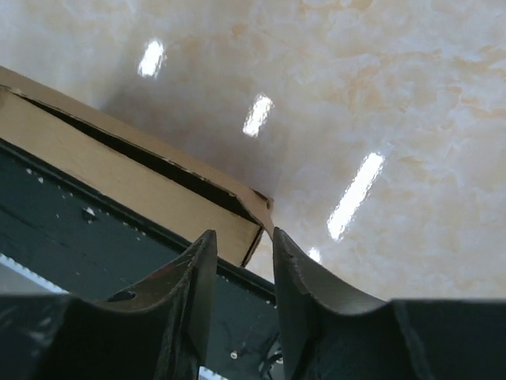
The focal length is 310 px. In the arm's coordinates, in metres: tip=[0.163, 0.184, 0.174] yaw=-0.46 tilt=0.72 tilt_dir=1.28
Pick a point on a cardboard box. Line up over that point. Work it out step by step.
Cardboard box: pixel (141, 172)
Where the gripper would land: (254, 216)
Error right in the picture ≈ -0.068 m
Error up in the picture ≈ 0.025 m
Picture right, in the arm's axes = (cos(yaw), sin(yaw)) = (cos(-0.46), sin(-0.46)) = (0.896, -0.444)
Picture up, in the arm's axes = (-sin(yaw), cos(yaw)) = (0.444, 0.896)
Move = error right × picture right + error up × picture up = -0.068 × (0.896, -0.444) + 0.025 × (0.444, 0.896) = (-0.050, 0.053) m
New position = tip + move = (0.163, 0.184) + (-0.050, 0.053) = (0.113, 0.237) m
Distance to move = √((-0.050)² + 0.053²) = 0.073 m
Lined up already (within 0.02 m)? 0.073 ≥ 0.02, so no
